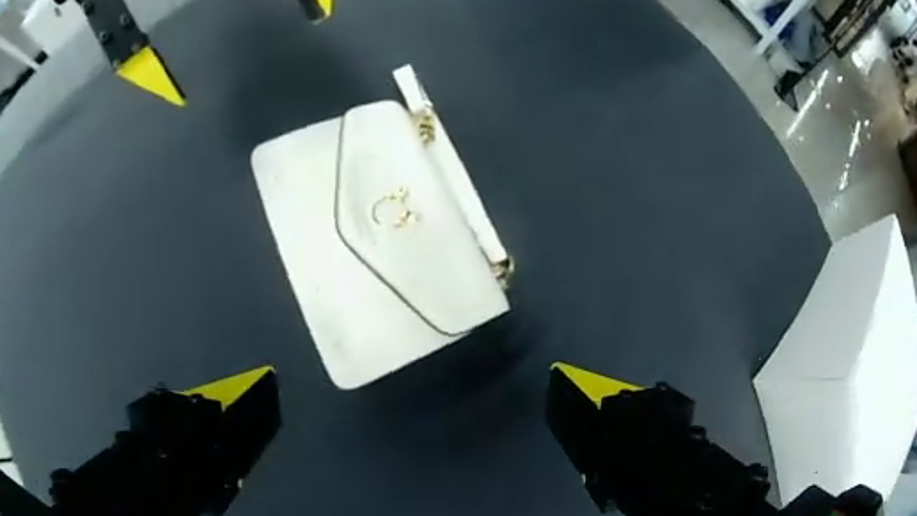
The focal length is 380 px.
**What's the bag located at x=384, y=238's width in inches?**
about 5.1 in

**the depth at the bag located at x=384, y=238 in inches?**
about 10.1 in

